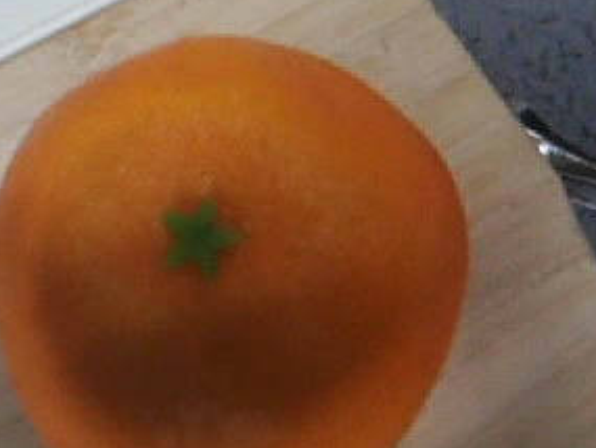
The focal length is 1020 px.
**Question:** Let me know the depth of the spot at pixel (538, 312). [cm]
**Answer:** approximately 19 cm

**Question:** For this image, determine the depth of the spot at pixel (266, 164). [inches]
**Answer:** approximately 6 in

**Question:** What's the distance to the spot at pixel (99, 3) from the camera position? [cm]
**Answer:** approximately 21 cm

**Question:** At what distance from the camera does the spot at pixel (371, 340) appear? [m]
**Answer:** approximately 0.15 m

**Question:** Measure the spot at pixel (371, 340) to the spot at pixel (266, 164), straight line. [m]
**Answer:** approximately 0.03 m

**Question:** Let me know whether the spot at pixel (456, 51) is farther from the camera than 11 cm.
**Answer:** yes

